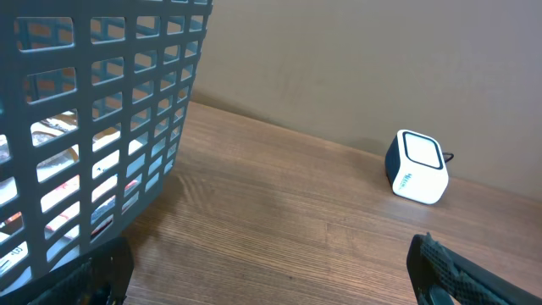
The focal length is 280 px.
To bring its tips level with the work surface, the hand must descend 17.7 centimetres.
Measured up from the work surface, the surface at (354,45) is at 20.8 centimetres.
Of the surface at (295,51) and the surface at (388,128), the surface at (295,51) is higher.
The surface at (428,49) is 24.0 centimetres above the work surface.
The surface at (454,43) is 26.3 centimetres above the work surface.
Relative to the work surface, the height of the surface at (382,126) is 6.6 centimetres.
